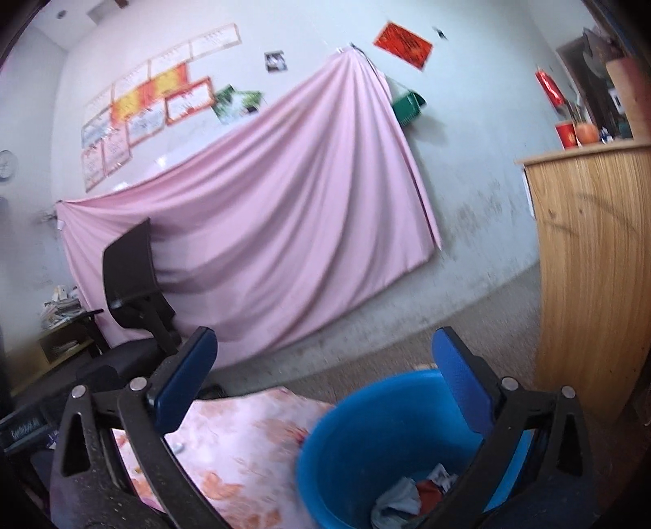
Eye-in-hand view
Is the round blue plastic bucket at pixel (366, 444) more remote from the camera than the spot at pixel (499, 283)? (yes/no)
No.
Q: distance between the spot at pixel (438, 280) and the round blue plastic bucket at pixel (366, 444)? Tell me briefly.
About 41.7in apart.
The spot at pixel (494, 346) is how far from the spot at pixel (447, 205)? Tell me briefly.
Just about 28.9in.
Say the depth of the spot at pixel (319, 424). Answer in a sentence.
Its depth is about 11.5in.
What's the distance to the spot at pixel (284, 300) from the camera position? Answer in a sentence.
That's 42.0in.
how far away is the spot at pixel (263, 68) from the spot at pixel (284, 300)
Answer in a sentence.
I get 46.2in.
